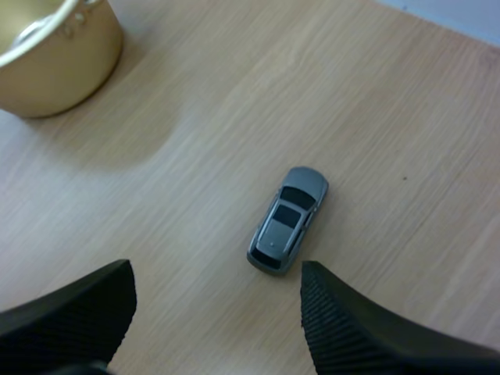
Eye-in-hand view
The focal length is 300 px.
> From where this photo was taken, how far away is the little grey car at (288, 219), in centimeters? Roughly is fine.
17 centimeters
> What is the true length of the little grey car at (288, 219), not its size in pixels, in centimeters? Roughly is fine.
7 centimeters
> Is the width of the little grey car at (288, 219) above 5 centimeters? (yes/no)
No
